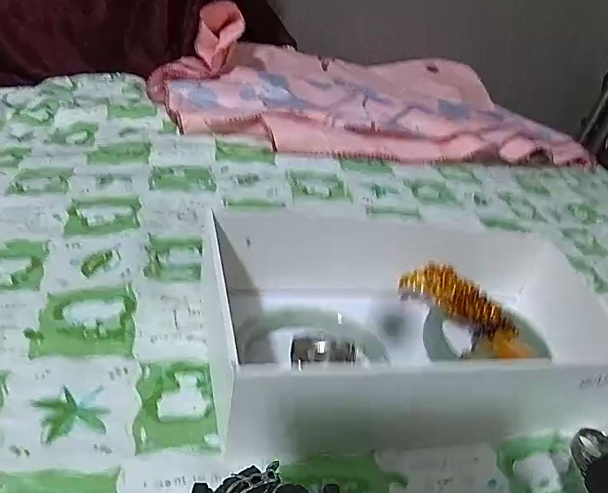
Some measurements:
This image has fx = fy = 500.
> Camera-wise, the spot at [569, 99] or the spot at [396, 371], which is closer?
the spot at [396, 371]
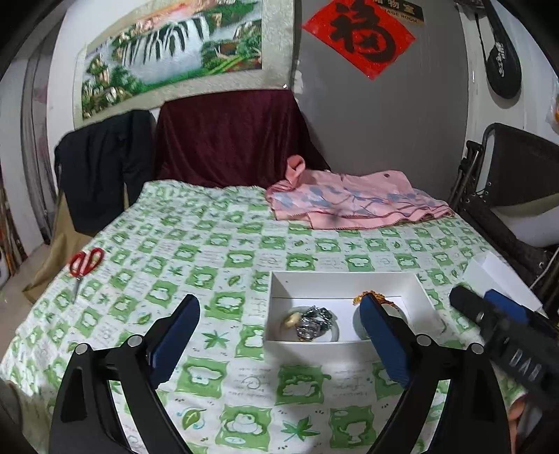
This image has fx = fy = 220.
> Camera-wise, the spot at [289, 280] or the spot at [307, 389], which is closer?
the spot at [307, 389]
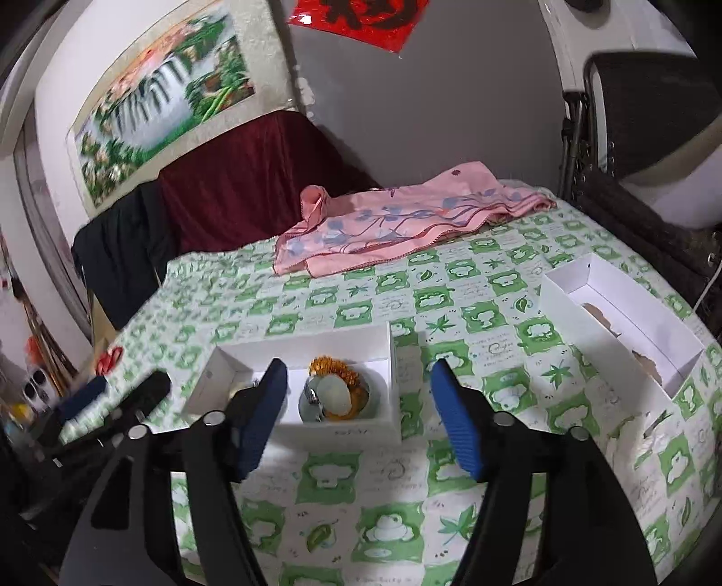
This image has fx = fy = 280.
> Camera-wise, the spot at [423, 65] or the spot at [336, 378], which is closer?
the spot at [336, 378]
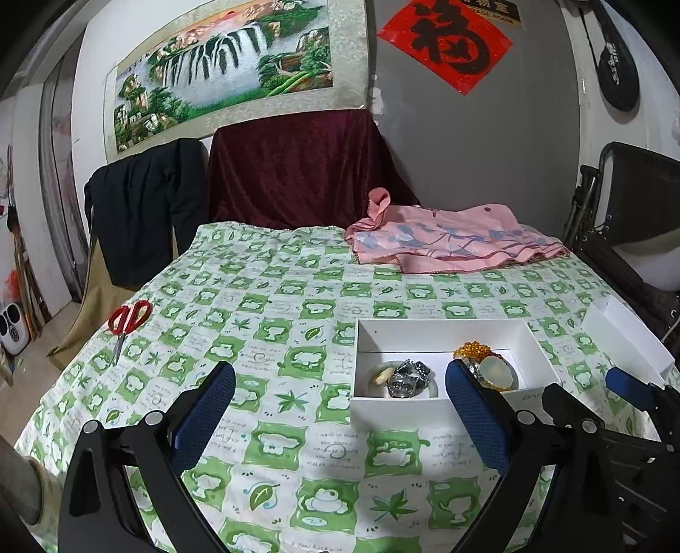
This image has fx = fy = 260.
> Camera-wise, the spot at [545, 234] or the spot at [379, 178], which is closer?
the spot at [379, 178]
